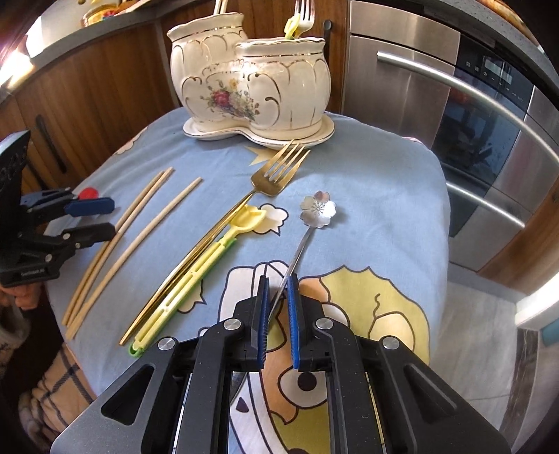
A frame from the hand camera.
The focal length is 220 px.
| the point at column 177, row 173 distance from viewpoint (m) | 0.204 |
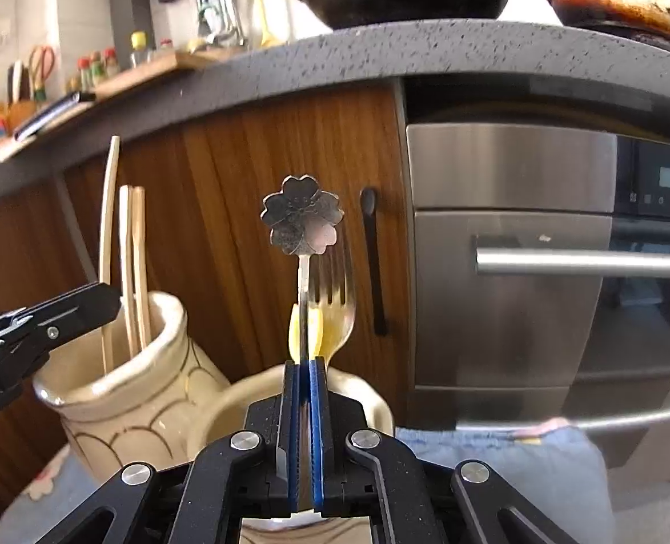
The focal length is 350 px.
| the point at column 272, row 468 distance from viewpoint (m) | 0.071 |
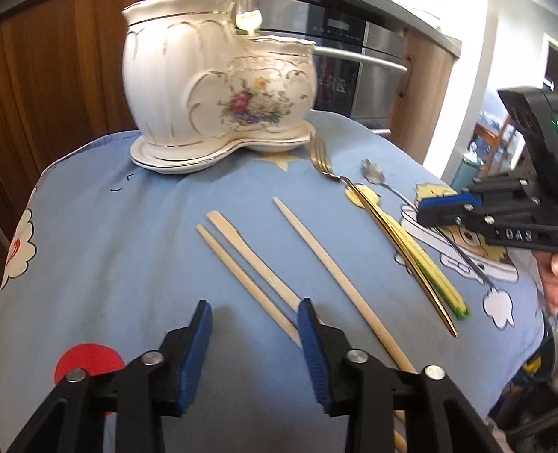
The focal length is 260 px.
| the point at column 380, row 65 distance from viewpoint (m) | 0.541 |
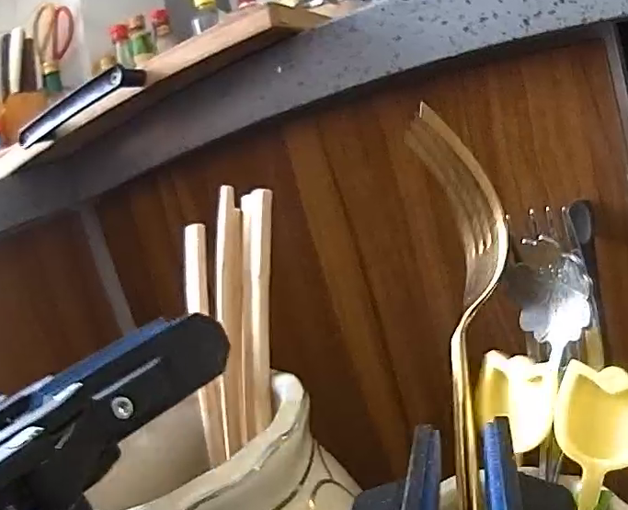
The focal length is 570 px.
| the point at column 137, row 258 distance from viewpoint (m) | 0.518 |
